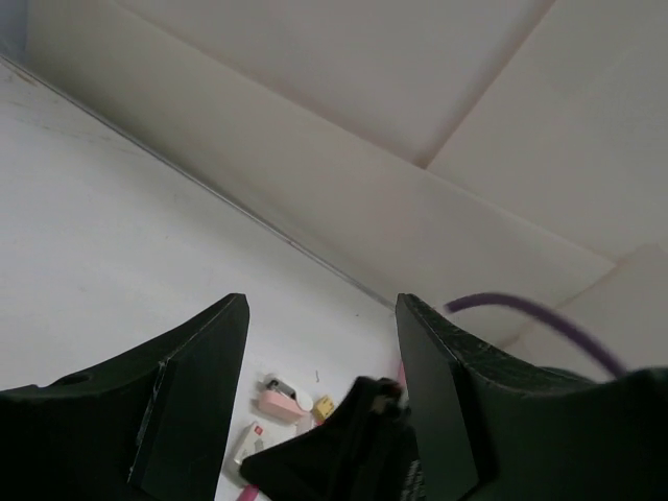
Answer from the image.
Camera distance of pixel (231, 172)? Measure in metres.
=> About 0.714 metres.
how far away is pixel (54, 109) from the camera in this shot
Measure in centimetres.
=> About 54.4 centimetres.
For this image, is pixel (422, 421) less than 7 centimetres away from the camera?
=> Nope.
